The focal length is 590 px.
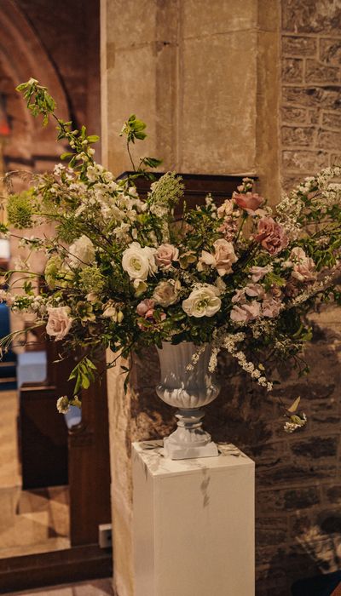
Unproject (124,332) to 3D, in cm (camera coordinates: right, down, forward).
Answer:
(-15, 11, 184)

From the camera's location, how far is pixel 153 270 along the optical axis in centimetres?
173

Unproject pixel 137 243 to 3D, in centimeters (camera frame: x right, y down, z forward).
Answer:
(-10, -16, 176)

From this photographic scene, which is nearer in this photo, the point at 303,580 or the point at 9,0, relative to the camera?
the point at 303,580

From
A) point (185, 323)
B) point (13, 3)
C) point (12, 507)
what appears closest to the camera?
point (185, 323)

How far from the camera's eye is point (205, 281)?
5.96ft

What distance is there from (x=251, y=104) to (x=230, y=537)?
175cm

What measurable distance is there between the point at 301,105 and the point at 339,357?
116cm

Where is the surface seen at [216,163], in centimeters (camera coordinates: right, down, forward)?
(20, -59, 256)

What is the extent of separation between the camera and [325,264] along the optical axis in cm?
201

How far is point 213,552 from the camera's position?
6.55 feet

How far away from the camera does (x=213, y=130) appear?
2.55 meters

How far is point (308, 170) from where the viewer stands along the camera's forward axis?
104 inches

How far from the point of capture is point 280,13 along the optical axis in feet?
8.43

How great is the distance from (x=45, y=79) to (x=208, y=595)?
509 cm

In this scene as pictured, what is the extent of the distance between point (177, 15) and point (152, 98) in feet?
1.23

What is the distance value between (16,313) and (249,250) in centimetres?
81

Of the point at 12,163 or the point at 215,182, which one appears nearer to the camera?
the point at 215,182

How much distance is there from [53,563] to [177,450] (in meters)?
1.27

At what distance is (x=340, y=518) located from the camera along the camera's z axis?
2.81 m

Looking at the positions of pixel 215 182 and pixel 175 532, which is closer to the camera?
pixel 175 532

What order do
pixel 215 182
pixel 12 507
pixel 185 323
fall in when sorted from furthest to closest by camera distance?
pixel 12 507 → pixel 215 182 → pixel 185 323

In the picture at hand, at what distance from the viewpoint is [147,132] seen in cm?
255
